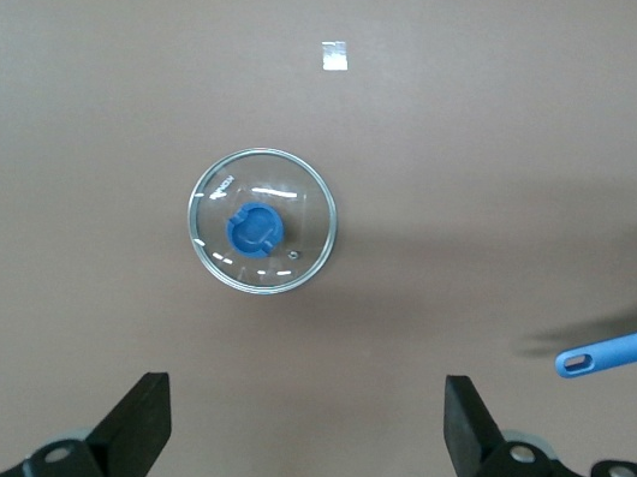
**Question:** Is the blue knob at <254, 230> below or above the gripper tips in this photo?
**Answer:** above

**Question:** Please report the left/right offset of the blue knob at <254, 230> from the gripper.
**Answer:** left: 81 millimetres

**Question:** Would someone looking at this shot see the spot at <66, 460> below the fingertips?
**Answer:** yes

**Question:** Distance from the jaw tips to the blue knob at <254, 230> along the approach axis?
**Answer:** roughly 335 millimetres

